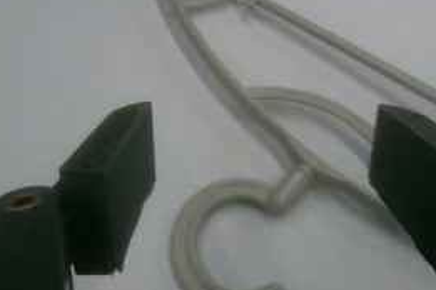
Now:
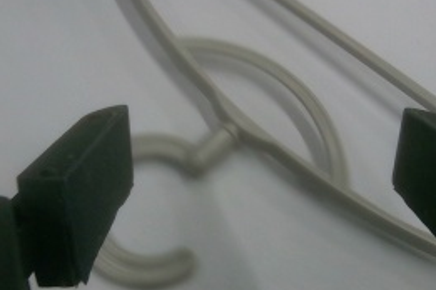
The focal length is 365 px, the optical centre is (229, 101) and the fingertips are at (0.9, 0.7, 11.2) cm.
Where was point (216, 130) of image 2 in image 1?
[291, 172]
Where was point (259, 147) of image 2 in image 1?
[333, 185]
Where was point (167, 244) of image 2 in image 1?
[258, 280]
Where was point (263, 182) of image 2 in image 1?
[340, 219]
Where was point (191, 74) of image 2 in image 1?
[261, 119]
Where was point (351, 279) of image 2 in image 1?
out of view
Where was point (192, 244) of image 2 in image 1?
[281, 279]
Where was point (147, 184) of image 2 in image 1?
[234, 224]
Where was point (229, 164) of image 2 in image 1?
[307, 203]
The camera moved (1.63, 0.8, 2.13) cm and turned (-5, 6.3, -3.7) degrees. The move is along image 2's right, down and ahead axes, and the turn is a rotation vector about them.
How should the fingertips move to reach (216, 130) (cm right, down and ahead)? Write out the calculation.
Match in image 1: (291, 172)
Lens distortion: small
Corrected for the turn = (291, 172) rotated by (5, -6.3, 3.7) degrees = (246, 141)
Parallax in x = 246 - 216 = 30 px
Pixels from centre = 246 - 229 = 17 px
Depth = (focal length * move right - pixels from centre * move ahead) / parallax = (365 * 1.63 - 17 * 2.13) / 30 = (594.95 - 36.21) / 30 = 558.74 / 30 = 18.6 cm
Right of the camera = (x - centre x) * depth / focal length = (216 - 229) * 18.6 / 365 = -0.7 cm
Down from the camera = (y - centre y) * depth / focal length = (130 - 101) * 18.6 / 365 = 1.5 cm
Offset = (right, down, depth) - fingertips = (-0.7, 1.5, 18.6) - (0.9, 0.7, 11.2) = (-1.6, 0.8, 7.4) cm
Between the fingers? no
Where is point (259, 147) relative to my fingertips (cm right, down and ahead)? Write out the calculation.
Match in image 1: (333, 185)
Lens distortion: small
Corrected for the turn = (333, 185) rotated by (5, -6.3, 3.7) degrees = (285, 155)
Parallax in x = 285 - 259 = 26 px
Pixels from centre = 285 - 229 = 56 px
Depth = (focal length * move right - pixels from centre * move ahead) / parallax = (365 * 1.63 - 56 * 2.13) / 26 = (594.95 - 119.28) / 26 = 475.67 / 26 = 18.3 cm
Right of the camera = (x - centre x) * depth / focal length = (259 - 229) * 18.3 / 365 = 1.5 cm
Down from the camera = (y - centre y) * depth / focal length = (147 - 101) * 18.3 / 365 = 2.3 cm
Offset = (right, down, depth) - fingertips = (1.5, 2.3, 18.3) - (0.9, 0.7, 11.2) = (0.6, 1.6, 7.1) cm
Between the fingers? no
